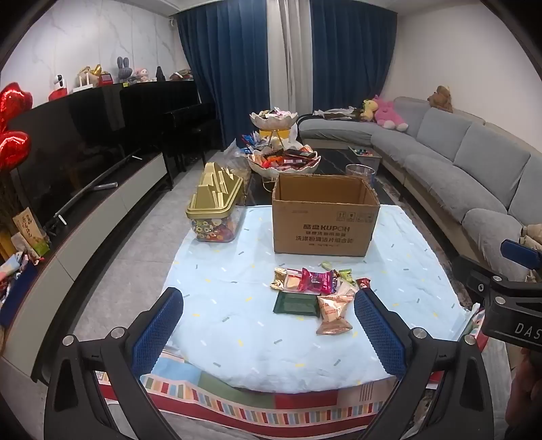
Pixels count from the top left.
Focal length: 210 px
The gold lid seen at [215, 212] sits 19.7 inches from the camera.
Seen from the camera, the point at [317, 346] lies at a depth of 12.6 inches.
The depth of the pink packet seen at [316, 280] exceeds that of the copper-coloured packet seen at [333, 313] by 3.1 inches.
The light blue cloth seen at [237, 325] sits 14.4 inches from the camera.
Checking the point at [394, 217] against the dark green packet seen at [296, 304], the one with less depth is the dark green packet seen at [296, 304].
